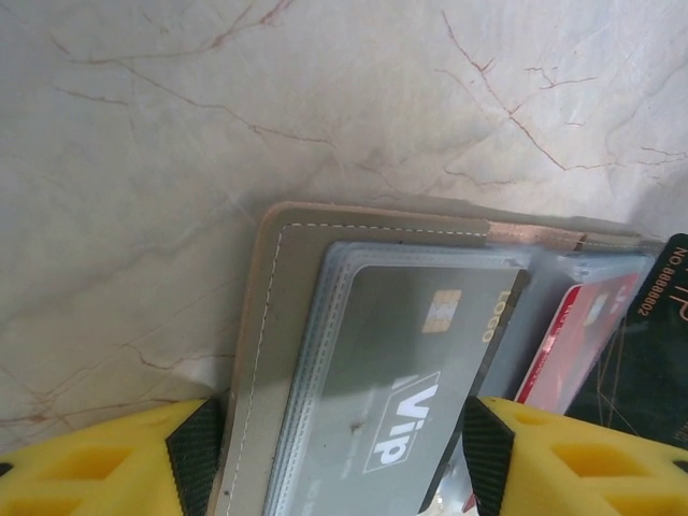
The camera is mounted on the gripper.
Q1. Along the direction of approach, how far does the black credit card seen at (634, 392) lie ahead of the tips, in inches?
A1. 1.8

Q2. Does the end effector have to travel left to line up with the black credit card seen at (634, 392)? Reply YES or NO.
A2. NO

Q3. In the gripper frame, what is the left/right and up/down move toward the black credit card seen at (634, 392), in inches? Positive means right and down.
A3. [4.2, 1.4]

